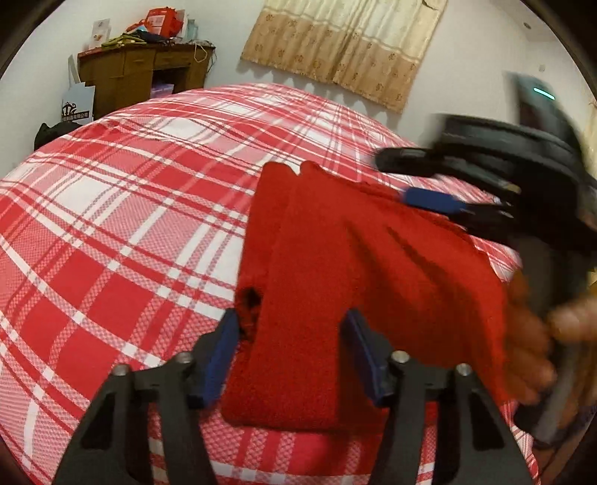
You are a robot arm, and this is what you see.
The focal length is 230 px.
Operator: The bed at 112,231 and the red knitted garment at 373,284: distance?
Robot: ~17.9 cm.
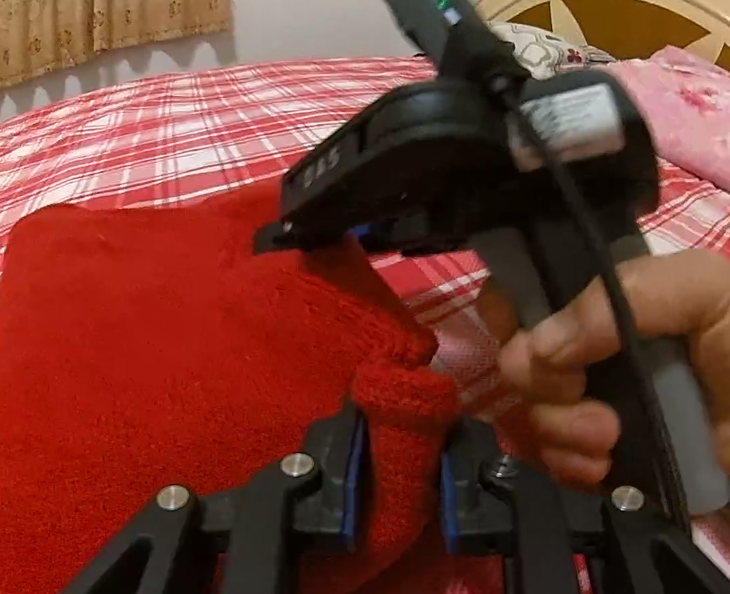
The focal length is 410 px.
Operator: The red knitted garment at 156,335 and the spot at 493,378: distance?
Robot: ~14.8 cm.
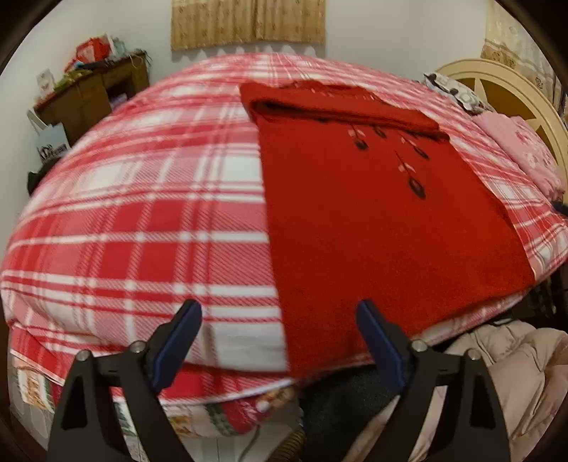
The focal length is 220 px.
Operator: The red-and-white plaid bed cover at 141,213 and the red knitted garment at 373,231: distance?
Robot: ~18.9 cm.
